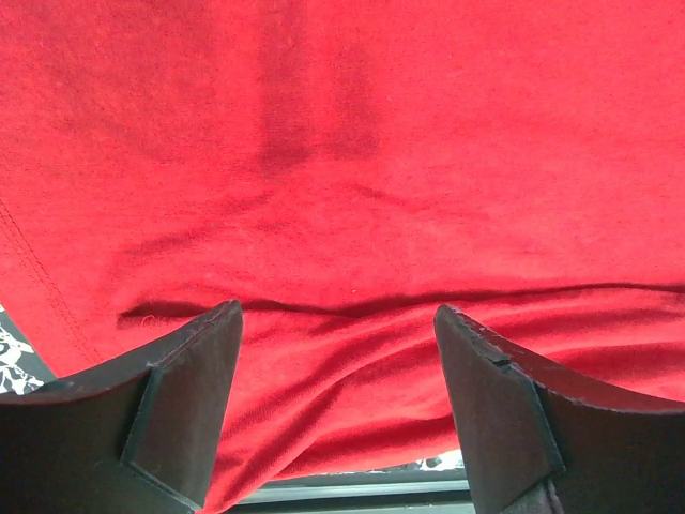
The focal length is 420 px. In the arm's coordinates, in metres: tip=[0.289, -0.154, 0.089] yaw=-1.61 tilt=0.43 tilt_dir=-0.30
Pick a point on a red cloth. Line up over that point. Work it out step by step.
Red cloth: at (348, 166)
Where the gripper would land: (323, 233)
Error right in the image ≈ 0.013 m
Error up in the image ≈ 0.036 m
Image right, in the arm's axes = (cos(yaw), sin(yaw)) = (cos(-1.61), sin(-1.61)) = (-0.039, -0.999)
Image up, in the arm's axes = (-sin(yaw), cos(yaw)) = (0.999, -0.039)
Move = error right * image right + error up * image up = 0.013 * (-0.039, -0.999) + 0.036 * (0.999, -0.039) = (0.035, -0.014) m
Goal = tip + move = (0.289, -0.154) + (0.035, -0.014) = (0.324, -0.168) m
Length of the move = sqrt(0.035^2 + (-0.014)^2) = 0.038 m
Lined up already (within 0.02 m)? 0.038 >= 0.02, so no
